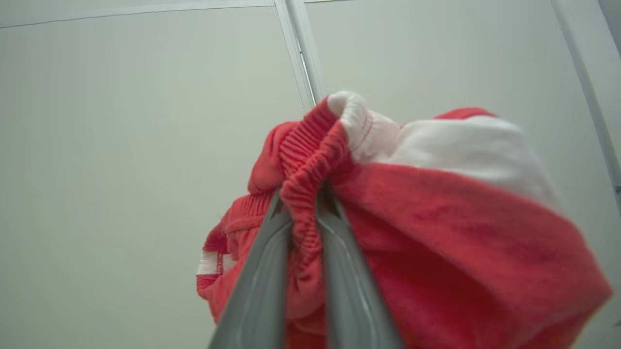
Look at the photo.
Q: From the camera, how far is pixel (137,230)? Tell me briefly.
A: Approximately 446 millimeters.
Q: camera to pixel (201,37) distance pls
Tell me briefly.
A: It's about 524 millimeters away.
Q: What is the Euclidean distance between pixel (264,77) and pixel (201,37)? Tell me briefly.
A: Roughly 165 millimeters in a straight line.
